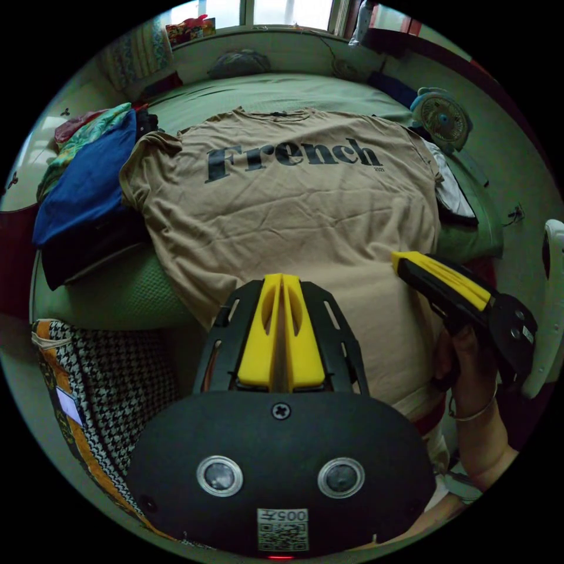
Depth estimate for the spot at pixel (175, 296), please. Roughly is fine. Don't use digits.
twenty-one centimetres

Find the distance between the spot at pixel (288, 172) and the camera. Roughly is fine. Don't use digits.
twenty-three centimetres

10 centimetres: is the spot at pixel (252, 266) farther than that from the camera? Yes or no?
yes

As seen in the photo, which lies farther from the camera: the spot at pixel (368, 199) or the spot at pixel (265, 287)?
the spot at pixel (368, 199)

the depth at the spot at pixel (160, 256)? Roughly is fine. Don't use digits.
nineteen centimetres

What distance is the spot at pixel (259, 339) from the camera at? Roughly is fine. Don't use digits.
eight centimetres

